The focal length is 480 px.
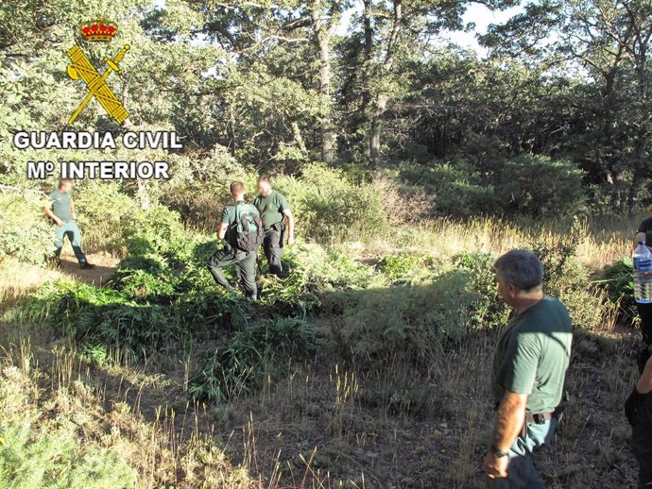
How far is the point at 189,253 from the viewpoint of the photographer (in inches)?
318

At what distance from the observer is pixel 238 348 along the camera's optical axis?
4711 millimetres

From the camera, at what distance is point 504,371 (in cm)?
219

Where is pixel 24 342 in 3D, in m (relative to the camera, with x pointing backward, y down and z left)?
(-4.99, 1.02, 3.16)

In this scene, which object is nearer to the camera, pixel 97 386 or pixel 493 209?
pixel 97 386

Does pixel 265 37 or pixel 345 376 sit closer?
pixel 345 376

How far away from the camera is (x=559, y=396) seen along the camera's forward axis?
2.31 meters

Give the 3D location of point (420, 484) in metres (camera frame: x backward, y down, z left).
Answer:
(-3.12, 1.58, -0.62)

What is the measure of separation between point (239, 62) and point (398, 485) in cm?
1594

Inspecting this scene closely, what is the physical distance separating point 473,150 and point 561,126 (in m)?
3.20

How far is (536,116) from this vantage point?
17.6m

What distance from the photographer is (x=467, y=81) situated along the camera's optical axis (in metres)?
18.2

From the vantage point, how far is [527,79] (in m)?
16.6

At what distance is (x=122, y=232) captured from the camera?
10.6 meters

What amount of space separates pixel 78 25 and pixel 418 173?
10.9 metres

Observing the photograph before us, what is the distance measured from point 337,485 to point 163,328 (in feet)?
10.2

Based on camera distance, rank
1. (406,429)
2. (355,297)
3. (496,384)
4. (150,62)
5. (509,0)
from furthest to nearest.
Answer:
(509,0) → (150,62) → (355,297) → (406,429) → (496,384)

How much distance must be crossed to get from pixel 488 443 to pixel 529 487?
4.17ft

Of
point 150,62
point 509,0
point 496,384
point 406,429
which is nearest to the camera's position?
point 496,384

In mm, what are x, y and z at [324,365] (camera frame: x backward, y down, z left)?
(-4691, 1196, 14)

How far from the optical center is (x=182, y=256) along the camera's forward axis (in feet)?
26.1

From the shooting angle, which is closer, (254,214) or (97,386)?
(97,386)

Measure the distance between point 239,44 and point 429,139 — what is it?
9399mm
